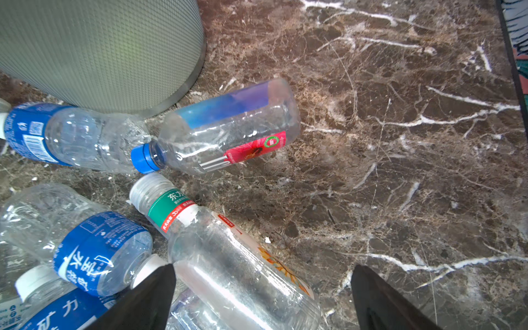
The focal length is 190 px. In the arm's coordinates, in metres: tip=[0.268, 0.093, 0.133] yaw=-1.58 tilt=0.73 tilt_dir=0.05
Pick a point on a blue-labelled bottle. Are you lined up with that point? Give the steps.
Blue-labelled bottle: at (233, 127)
Going straight down, the gripper lands at: (263, 256)
Gap right in the image ≈ -0.029 m
Gap up in the image ≈ 0.109 m
Image right, in the arm's axes = (cos(yaw), sin(yaw)) = (cos(-1.58), sin(-1.58)) = (-0.009, -1.000)
Image up, in the arm's axes = (-sin(yaw), cos(yaw)) = (1.000, -0.009)
Move = gap right × image right + gap up × image up = -0.029 × (-0.009, -1.000) + 0.109 × (1.000, -0.009) = (0.109, 0.028) m
Target = tip + move = (0.268, 0.093) + (0.109, 0.028) = (0.377, 0.121) m
Length of the move = √(0.109² + 0.028²) = 0.113 m
Lined up (within 0.02 m)? 0.113 ≥ 0.02, so no
